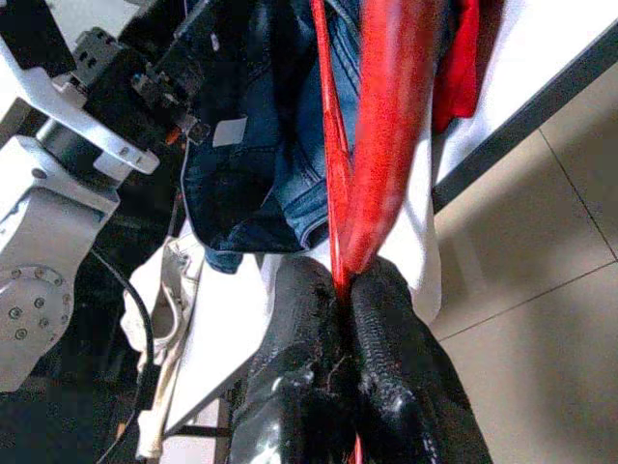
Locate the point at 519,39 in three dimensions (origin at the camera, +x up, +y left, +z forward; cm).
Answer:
(8.4, -9.0, 16.6)

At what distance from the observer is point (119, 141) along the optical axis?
0.702ft

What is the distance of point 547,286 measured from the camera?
0.855 m

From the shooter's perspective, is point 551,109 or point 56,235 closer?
point 551,109

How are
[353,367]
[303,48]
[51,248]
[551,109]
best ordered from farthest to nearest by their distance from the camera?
[303,48] > [51,248] > [551,109] > [353,367]

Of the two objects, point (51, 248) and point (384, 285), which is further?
point (51, 248)

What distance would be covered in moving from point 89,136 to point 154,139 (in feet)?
0.128

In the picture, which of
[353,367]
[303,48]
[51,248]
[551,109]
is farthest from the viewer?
[303,48]

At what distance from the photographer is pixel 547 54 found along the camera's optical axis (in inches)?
6.08

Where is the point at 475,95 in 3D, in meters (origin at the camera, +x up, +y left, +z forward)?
(0.064, -0.077, 0.181)

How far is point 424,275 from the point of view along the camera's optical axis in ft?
0.693

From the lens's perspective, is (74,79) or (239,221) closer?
(74,79)

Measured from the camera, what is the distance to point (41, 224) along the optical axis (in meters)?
0.213

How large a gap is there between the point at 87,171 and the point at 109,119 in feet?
0.131

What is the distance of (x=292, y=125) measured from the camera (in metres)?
0.317

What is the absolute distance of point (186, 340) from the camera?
0.715 m

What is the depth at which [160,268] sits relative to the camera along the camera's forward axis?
72.2 centimetres

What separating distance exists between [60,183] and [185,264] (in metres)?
0.560

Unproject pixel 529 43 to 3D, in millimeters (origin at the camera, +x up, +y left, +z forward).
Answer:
(79, -92, 162)

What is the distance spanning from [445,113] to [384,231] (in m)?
0.153

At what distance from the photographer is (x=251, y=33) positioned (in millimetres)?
267

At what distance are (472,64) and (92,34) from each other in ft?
0.646

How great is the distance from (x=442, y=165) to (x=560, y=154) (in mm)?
866
